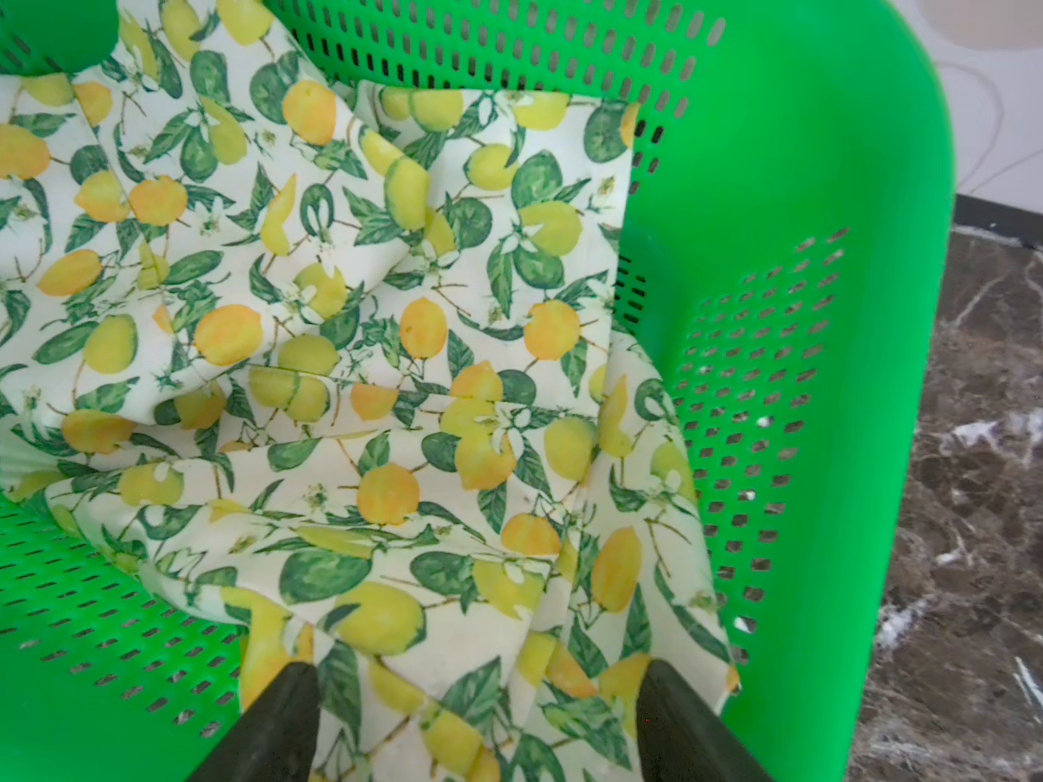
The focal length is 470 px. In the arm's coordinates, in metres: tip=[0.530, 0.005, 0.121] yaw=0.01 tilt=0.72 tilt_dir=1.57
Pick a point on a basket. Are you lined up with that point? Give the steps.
Basket: at (831, 365)
Going straight down, the gripper lands at: (475, 674)
Gap right in the image ~ 0.095 m
Gap up in the image ~ 0.069 m
Image right, in the arm's axes = (cos(yaw), sin(yaw)) = (cos(0.01), sin(0.01)) = (1.000, 0.010)
Image up, in the arm's axes = (-sin(yaw), cos(yaw)) = (-0.010, 1.000)
Move = gap right * image right + gap up * image up = 0.095 * (1.000, 0.010) + 0.069 * (-0.010, 1.000) = (0.094, 0.070) m
New position = tip + move = (0.530, 0.005) + (0.094, 0.070) = (0.624, 0.075) m
Distance to move = sqrt(0.094**2 + 0.070**2) = 0.117 m
Lined up (within 0.02 m)? 0.117 >= 0.02, so no
